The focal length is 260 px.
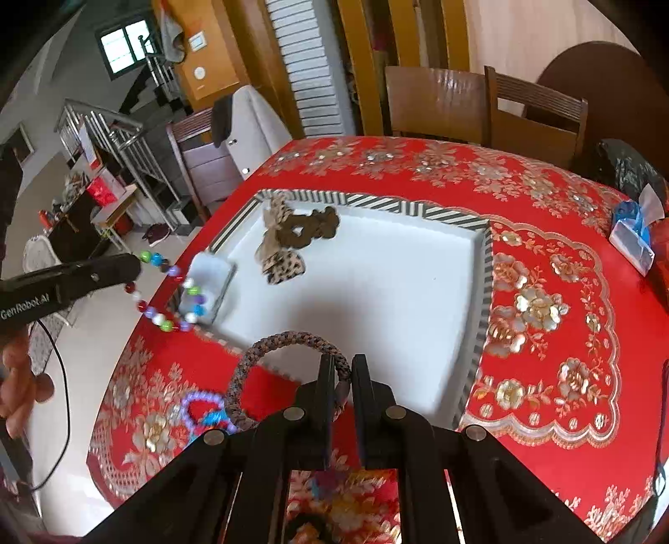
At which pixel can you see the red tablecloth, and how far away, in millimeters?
(543, 314), 211 millimeters

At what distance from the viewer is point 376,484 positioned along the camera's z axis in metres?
0.164

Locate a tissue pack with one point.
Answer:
[631, 238]

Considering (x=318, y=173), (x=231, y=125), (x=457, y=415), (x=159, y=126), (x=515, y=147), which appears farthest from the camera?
(x=159, y=126)

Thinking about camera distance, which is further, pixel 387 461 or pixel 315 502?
pixel 315 502

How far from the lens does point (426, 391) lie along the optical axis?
7.80 inches

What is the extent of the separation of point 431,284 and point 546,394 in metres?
0.166

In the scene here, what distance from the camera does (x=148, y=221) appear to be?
2.099 metres

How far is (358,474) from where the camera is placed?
172mm

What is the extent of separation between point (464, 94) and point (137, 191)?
2.546m

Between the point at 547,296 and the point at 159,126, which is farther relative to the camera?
the point at 159,126

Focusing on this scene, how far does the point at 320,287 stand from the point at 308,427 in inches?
8.28

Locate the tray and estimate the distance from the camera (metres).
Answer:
(484, 268), 0.231 metres

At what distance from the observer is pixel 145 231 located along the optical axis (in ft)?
6.870

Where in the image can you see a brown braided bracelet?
(266, 347)

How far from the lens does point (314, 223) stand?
313 mm

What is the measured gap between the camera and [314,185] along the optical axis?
16.05 inches

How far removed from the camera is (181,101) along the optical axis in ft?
7.023

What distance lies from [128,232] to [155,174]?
1.109m

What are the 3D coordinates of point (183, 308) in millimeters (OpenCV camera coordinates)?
(-176, 13, 259)

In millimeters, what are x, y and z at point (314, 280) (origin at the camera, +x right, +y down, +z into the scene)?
(-25, -19, 286)
